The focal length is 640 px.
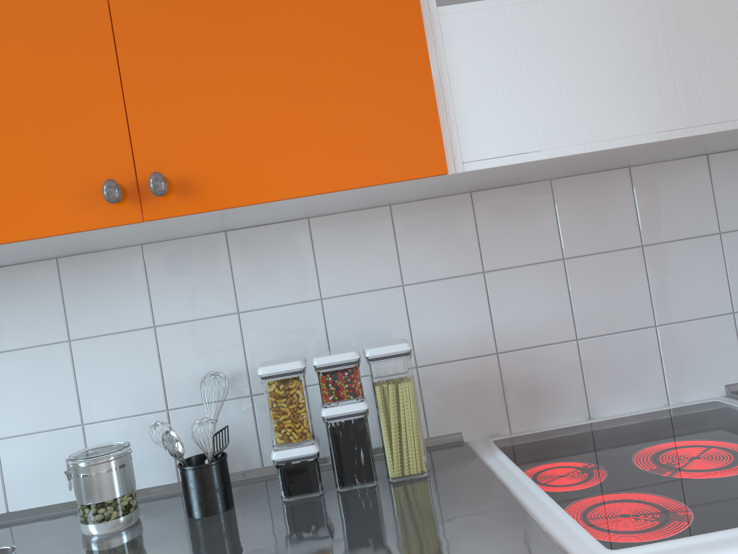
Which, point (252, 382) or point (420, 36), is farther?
point (252, 382)

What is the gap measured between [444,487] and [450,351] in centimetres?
36

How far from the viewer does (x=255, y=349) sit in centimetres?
142

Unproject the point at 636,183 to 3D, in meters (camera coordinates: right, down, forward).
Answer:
(0.66, -0.20, 1.47)

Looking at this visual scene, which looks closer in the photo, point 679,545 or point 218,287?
point 679,545

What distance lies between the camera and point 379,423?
4.04 feet

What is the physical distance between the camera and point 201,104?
1.07 metres

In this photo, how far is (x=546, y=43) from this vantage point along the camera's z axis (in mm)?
1111

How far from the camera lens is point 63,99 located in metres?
1.06

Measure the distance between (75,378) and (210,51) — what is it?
0.78 metres

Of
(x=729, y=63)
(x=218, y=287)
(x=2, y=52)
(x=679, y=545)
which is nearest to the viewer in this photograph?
(x=679, y=545)

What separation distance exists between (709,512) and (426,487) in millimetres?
461

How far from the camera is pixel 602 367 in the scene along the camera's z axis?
1459mm

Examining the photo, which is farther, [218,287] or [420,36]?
[218,287]

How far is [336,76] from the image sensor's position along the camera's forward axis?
108 cm

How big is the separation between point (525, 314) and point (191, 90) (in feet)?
2.84

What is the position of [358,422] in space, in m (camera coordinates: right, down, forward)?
(0.02, 0.29, 1.22)

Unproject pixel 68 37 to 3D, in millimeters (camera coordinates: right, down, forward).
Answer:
(-467, -386, 1060)

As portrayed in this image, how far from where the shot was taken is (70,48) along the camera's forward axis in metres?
1.06

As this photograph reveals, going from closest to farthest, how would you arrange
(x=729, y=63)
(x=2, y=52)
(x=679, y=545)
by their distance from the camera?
(x=679, y=545) → (x=2, y=52) → (x=729, y=63)

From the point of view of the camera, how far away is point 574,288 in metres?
1.46

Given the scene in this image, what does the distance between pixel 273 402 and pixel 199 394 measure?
276 mm

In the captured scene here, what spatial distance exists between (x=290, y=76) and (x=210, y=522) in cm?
81
